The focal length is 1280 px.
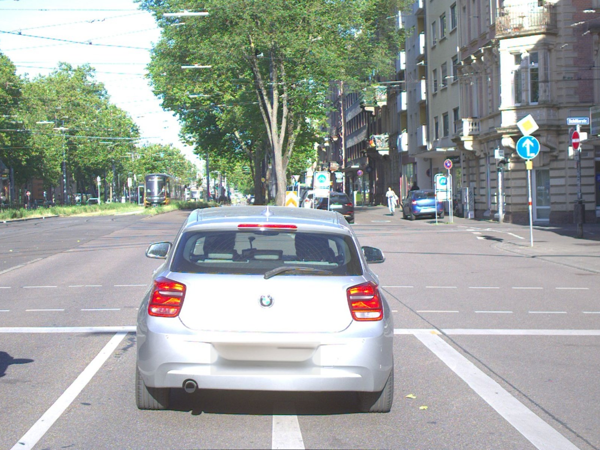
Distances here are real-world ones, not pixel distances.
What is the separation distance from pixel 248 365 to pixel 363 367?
2.46ft

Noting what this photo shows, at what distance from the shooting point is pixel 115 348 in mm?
12263

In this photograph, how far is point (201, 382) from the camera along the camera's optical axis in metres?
8.21

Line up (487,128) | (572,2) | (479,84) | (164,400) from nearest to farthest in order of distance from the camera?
1. (164,400)
2. (572,2)
3. (487,128)
4. (479,84)

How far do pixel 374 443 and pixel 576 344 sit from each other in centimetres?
582

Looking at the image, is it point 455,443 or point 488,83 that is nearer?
point 455,443

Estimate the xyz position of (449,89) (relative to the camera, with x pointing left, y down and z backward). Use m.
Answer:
(-8.64, -7.83, -74.60)

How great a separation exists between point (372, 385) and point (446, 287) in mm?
12390

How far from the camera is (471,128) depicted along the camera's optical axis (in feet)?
205

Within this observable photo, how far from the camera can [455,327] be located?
1462 centimetres

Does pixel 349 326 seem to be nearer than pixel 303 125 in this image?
Yes

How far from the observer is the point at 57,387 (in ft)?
32.4

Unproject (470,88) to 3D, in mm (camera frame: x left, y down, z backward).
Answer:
(-8970, -7161, -67928)

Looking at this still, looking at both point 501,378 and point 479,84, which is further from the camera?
point 479,84

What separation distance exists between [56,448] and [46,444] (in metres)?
0.19

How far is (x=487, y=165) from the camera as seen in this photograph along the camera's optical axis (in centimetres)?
6307

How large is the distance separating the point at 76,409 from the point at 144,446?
1.28 metres

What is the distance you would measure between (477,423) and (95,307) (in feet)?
28.0

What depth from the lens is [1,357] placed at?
1165 centimetres

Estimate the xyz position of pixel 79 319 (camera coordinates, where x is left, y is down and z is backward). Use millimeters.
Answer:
(2587, 1103, -15017)

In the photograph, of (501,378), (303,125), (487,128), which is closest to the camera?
(501,378)

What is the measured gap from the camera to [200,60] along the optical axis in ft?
237

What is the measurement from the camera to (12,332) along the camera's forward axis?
45.1ft
